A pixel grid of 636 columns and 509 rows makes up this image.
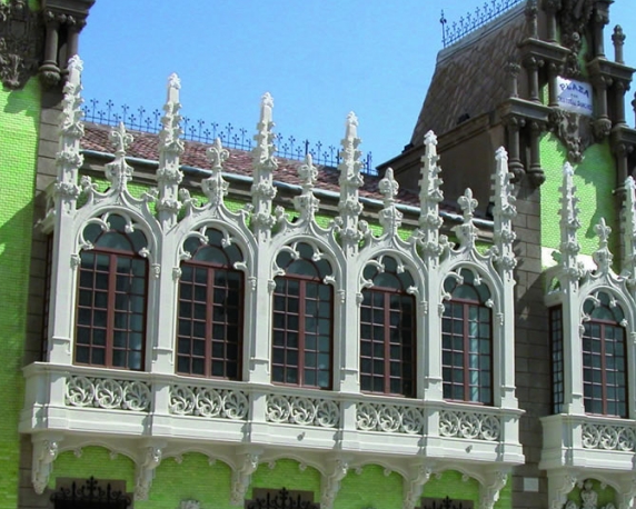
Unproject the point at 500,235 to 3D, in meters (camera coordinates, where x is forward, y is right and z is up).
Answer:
(29.21, 4.19, 0.44)

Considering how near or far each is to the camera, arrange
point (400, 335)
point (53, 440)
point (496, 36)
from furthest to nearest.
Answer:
point (496, 36)
point (400, 335)
point (53, 440)

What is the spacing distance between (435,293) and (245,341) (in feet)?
15.6

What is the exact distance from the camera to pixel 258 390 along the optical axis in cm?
2513

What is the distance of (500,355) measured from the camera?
28483mm

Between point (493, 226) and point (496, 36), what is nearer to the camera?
point (493, 226)

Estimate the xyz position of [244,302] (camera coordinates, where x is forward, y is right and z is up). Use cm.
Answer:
(2574, -149, -97)

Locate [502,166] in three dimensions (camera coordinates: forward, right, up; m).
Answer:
(29.73, 4.29, 2.06)

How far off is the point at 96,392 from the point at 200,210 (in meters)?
4.27

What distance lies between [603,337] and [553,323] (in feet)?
4.00

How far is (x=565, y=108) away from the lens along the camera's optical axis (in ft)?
105

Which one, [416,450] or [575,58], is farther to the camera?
[575,58]

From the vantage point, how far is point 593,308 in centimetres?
3002

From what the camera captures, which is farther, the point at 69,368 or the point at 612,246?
the point at 612,246

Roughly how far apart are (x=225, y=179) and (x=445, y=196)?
7.93m

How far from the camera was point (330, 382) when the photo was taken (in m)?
26.4

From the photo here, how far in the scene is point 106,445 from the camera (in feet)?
78.9

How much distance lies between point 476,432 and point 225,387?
6071 millimetres

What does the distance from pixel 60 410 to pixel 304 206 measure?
684 cm

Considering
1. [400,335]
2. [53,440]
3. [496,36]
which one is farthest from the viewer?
[496,36]

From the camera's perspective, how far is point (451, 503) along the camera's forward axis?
27812 mm

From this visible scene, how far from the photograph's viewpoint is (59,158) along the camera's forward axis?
24.2 meters

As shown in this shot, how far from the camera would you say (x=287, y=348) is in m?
26.2
